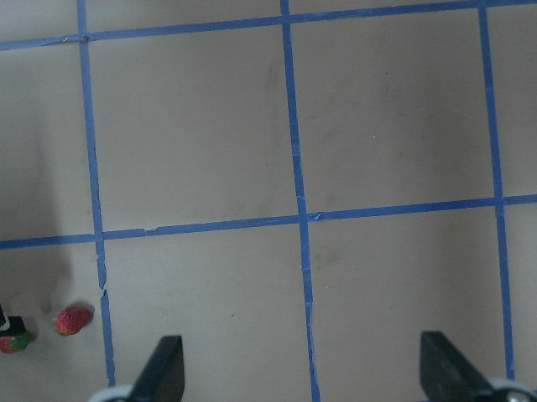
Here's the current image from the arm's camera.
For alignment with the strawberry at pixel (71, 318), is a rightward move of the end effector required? No
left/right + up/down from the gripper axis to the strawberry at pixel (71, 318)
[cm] It's 24 cm to the left and 10 cm down in the gripper's frame.
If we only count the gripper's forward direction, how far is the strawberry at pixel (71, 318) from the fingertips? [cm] Close to 27 cm.
